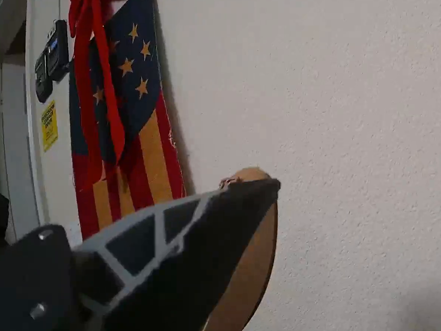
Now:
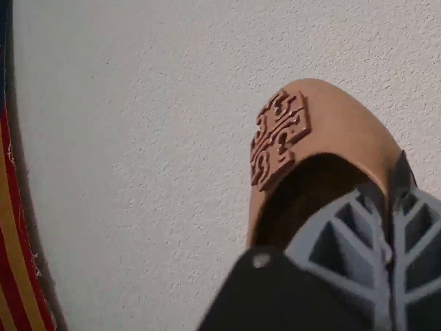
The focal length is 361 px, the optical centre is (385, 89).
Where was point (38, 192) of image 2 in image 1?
[200, 173]
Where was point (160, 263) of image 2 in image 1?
[329, 232]
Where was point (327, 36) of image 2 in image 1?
out of view
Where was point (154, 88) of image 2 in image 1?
[319, 75]
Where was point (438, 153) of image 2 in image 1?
out of view
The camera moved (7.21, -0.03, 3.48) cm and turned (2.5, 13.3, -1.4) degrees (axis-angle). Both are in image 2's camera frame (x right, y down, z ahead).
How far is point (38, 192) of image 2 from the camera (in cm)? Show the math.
In image 1: (200, 173)
Lens distortion: too large to triangulate
Estimated depth ≈ 39.0 cm
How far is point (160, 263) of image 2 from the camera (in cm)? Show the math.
In image 1: (329, 232)
Lens distortion: too large to triangulate
Estimated depth ≈ 34.1 cm
